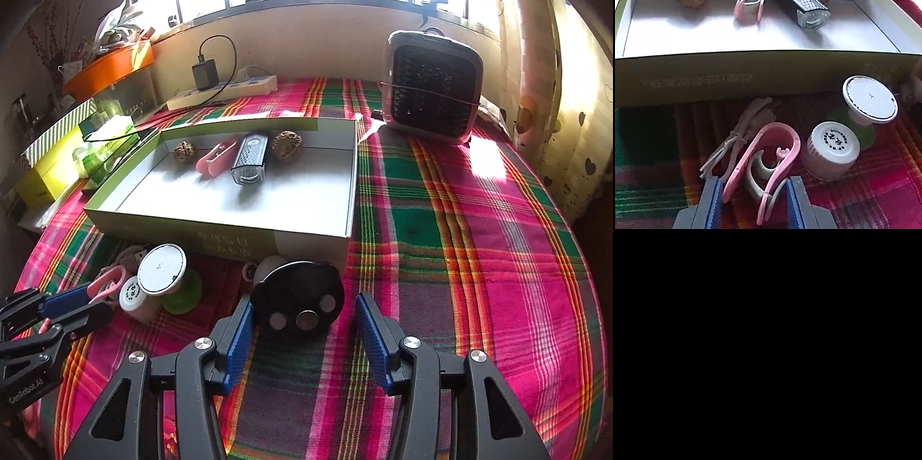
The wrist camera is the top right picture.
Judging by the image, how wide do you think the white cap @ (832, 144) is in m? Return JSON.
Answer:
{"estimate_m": 0.026}
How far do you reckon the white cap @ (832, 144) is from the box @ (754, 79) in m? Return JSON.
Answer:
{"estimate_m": 0.056}
